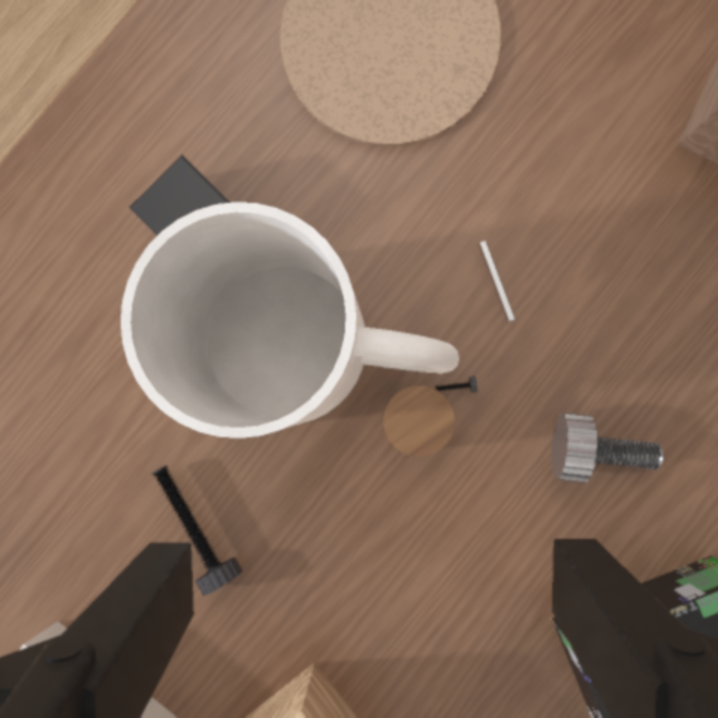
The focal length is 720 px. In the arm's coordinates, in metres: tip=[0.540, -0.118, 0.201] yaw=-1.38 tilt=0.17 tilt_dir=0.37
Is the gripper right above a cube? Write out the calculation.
Cube: pixel (175, 196)
Spot straight below the gripper: (382, 476)
Offset right in the picture ≈ -0.083 m
Offset up in the picture ≈ 0.119 m
Picture right, in the arm's axes = (cos(yaw), sin(yaw)) = (cos(-1.38), sin(-1.38)) = (0.190, -0.982)
Picture up, in the arm's axes = (-sin(yaw), cos(yaw)) = (0.982, 0.190)
Move = offset right × picture right + offset up × picture up = -0.083 × (0.190, -0.982) + 0.119 × (0.982, 0.190) = (0.101, 0.104) m
Target = tip + move = (0.540, -0.118) + (0.101, 0.104) = (0.641, -0.014) m
Length of the move = √(0.101² + 0.104²) = 0.145 m
Lined up (within 0.02 m)? 0.145 ≥ 0.02, so no
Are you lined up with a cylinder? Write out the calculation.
Cylinder: pixel (419, 421)
Spot straight below the gripper: (382, 476)
Offset right in the picture ≈ 0.016 m
Offset up in the picture ≈ 0.025 m
Picture right, in the arm's axes = (cos(yaw), sin(yaw)) = (cos(-1.38), sin(-1.38)) = (0.190, -0.982)
Picture up, in the arm's axes = (-sin(yaw), cos(yaw)) = (0.982, 0.190)
Move = offset right × picture right + offset up × picture up = 0.016 × (0.190, -0.982) + 0.025 × (0.982, 0.190) = (0.028, -0.011) m
Target = tip + move = (0.540, -0.118) + (0.028, -0.011) = (0.568, -0.129) m
Length of the move = √(0.028² + (-0.011)²) = 0.030 m
Lined up (within 0.02 m)? 0.030 ≥ 0.02, so no
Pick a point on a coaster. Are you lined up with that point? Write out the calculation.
Coaster: pixel (389, 65)
Spot straight below the gripper: (382, 476)
Offset right in the picture ≈ 0.006 m
Offset up in the picture ≈ 0.185 m
Picture right, in the arm's axes = (cos(yaw), sin(yaw)) = (cos(-1.38), sin(-1.38)) = (0.190, -0.982)
Picture up, in the arm's axes = (-sin(yaw), cos(yaw)) = (0.982, 0.190)
Move = offset right × picture right + offset up × picture up = 0.006 × (0.190, -0.982) + 0.185 × (0.982, 0.190) = (0.183, 0.029) m
Target = tip + move = (0.540, -0.118) + (0.183, 0.029) = (0.723, -0.089) m
Length of the move = √(0.183² + 0.029²) = 0.185 m
Lined up (within 0.02 m)? 0.185 ≥ 0.02, so no
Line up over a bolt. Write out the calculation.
Bolt: pixel (459, 385)
Spot straight below the gripper: (382, 476)
Offset right in the picture ≈ 0.035 m
Offset up in the picture ≈ 0.040 m
Picture right, in the arm's axes = (cos(yaw), sin(yaw)) = (cos(-1.38), sin(-1.38)) = (0.190, -0.982)
Picture up, in the arm's axes = (-sin(yaw), cos(yaw)) = (0.982, 0.190)
Move = offset right × picture right + offset up × picture up = 0.035 × (0.190, -0.982) + 0.040 × (0.982, 0.190) = (0.046, -0.027) m
Target = tip + move = (0.540, -0.118) + (0.046, -0.027) = (0.586, -0.145) m
Length of the move = √(0.046² + (-0.027)²) = 0.053 m
Already lined up (within 0.02 m)? 0.053 ≥ 0.02, so no
